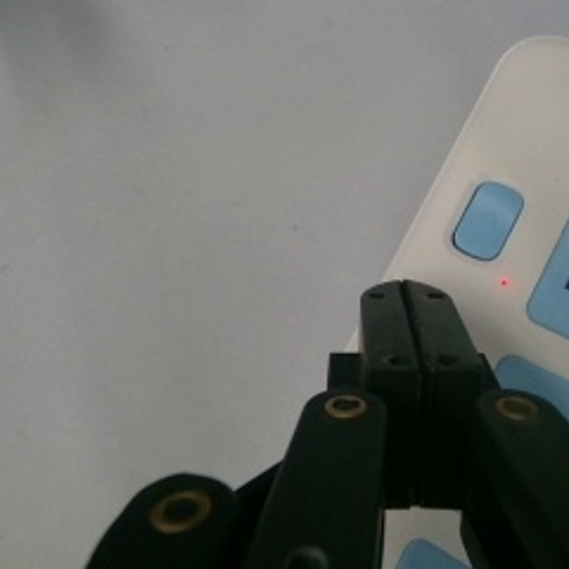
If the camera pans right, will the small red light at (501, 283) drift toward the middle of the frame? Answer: Yes.
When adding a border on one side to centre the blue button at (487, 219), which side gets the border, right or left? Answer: Right.
